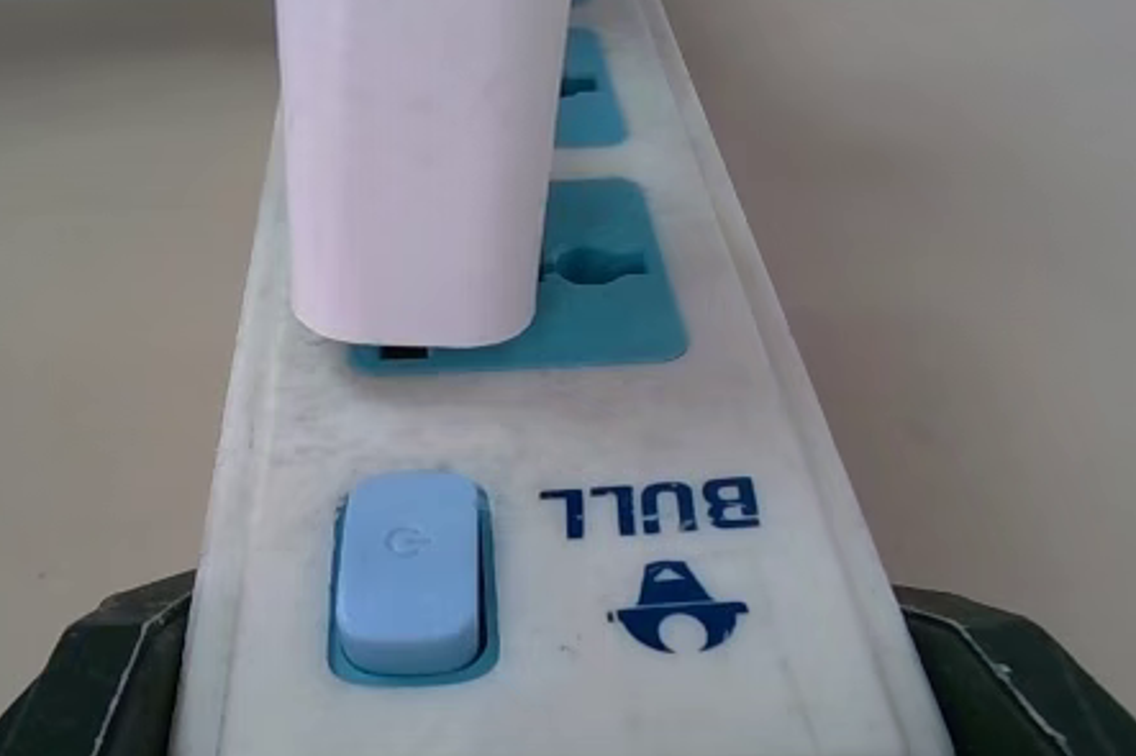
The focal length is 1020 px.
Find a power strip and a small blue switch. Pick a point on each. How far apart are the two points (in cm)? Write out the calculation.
Power strip: at (696, 721), depth ≈ 6.9 cm
Small blue switch: at (411, 534), depth ≈ 7.8 cm
Difference across the image ≈ 2.3 cm
Depth difference = 7.8 - 6.9 = 0.9 cm
Straight-line distance = √(difference across the image² + depth difference²) = √(2.3² + 0.9²) = 2.5 cm
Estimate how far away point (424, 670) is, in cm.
7.3
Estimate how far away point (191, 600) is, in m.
0.080
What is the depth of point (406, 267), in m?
0.084
